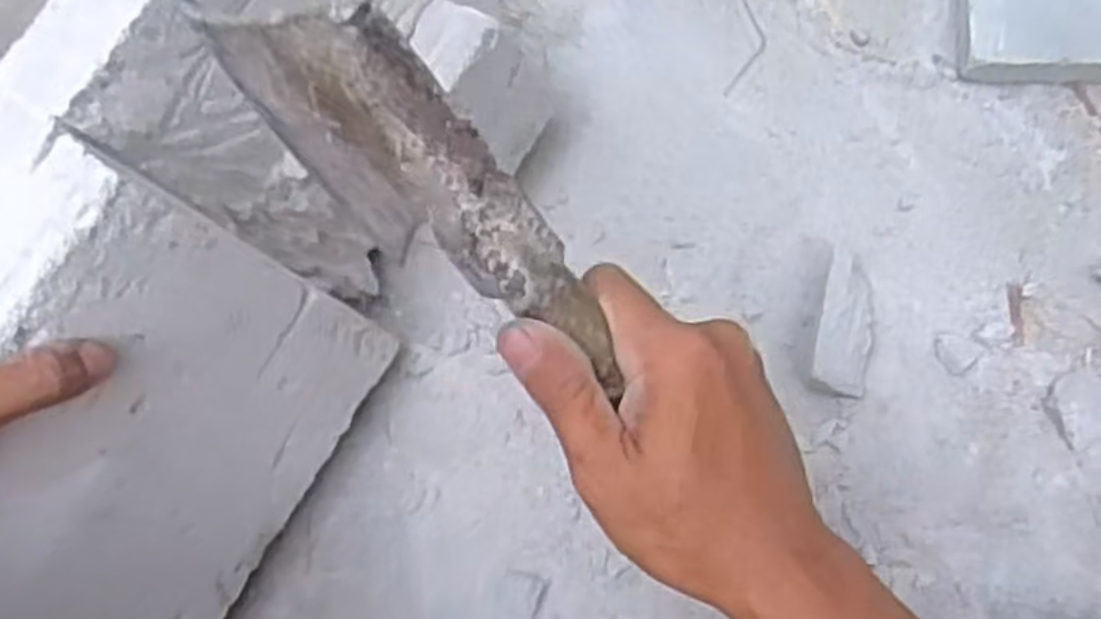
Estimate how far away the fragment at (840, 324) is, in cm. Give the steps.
Endpoints: (854, 255), (834, 395)
Actual size ≈ 8.1 cm
Apparent size = sqrt((854 - 834)^2 + (395 - 255)^2) = 141 px
Focal length ≈ 1000 px
Depth = focal length * actual size / apparent size = 1000 * 8.1 / 141 = 57.4 cm
